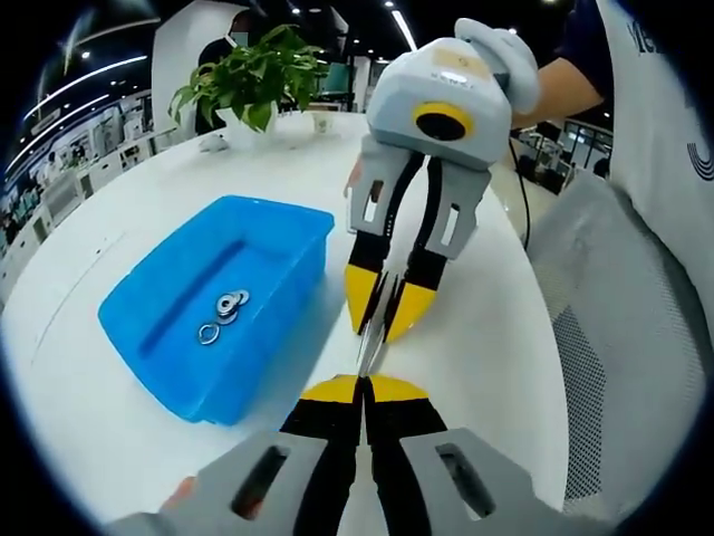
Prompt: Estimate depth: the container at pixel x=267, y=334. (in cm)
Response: Roughly 12.6 centimeters.

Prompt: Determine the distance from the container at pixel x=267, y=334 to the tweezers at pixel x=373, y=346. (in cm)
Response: Roughly 7.3 centimeters.

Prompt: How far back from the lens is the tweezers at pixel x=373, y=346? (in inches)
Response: Roughly 6.2 inches.

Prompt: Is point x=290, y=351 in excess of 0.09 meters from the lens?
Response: Yes.

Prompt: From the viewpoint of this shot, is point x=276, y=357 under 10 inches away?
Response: Yes.

